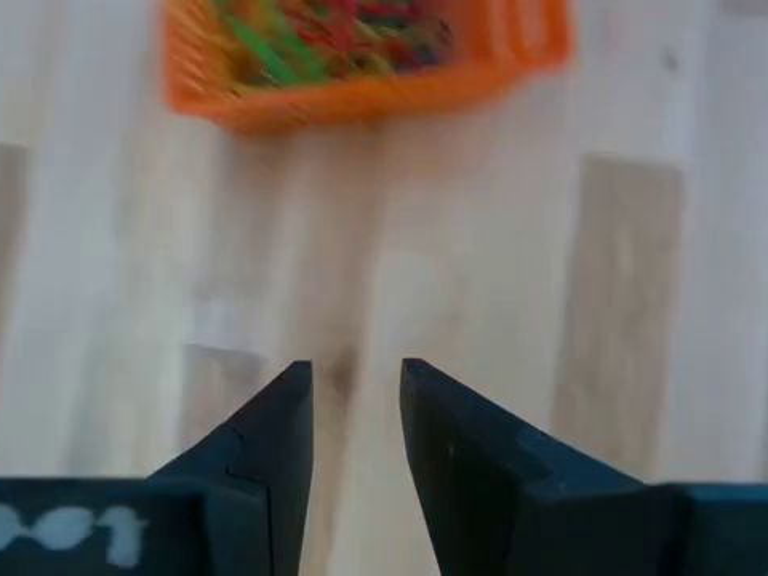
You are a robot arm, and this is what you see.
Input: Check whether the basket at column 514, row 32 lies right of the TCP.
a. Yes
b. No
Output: a
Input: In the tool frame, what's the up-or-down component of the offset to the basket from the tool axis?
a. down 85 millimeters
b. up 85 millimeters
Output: b
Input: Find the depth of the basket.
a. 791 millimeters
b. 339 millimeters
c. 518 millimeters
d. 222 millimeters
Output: d
